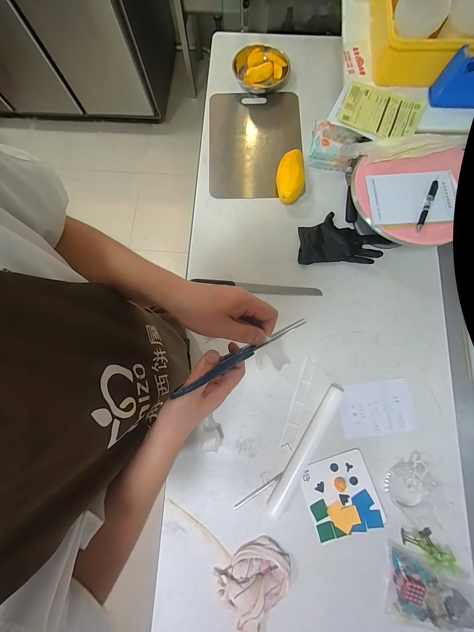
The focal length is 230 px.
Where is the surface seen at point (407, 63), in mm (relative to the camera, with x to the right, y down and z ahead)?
(401, -593, 535)

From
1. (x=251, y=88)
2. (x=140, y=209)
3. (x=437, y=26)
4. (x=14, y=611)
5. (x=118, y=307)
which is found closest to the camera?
(x=14, y=611)

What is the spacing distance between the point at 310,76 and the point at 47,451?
124.3cm

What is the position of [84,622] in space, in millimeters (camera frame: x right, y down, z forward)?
(-146, 295, 219)

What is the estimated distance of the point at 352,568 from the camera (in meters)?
0.53

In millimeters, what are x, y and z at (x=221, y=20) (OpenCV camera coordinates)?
(-109, -2020, 1558)

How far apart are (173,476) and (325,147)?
970mm

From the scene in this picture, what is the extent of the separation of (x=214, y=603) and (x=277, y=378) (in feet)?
1.70

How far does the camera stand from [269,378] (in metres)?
0.60

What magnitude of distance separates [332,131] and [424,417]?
2.692 ft

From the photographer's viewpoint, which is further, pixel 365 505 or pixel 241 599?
pixel 365 505

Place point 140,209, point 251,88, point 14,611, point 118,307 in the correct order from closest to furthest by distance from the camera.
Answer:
point 14,611
point 118,307
point 251,88
point 140,209

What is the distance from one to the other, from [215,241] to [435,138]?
22.62 inches

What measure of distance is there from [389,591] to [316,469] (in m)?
0.29

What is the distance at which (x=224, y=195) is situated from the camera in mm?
699

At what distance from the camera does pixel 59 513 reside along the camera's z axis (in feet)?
0.62

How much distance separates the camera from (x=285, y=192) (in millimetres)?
631

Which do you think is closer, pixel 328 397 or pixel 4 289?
pixel 4 289

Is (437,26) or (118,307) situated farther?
(437,26)

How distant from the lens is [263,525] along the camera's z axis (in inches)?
21.32

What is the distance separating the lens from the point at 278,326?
632 mm

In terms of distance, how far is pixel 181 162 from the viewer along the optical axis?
5.633 ft

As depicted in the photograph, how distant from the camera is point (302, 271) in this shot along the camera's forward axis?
653 mm
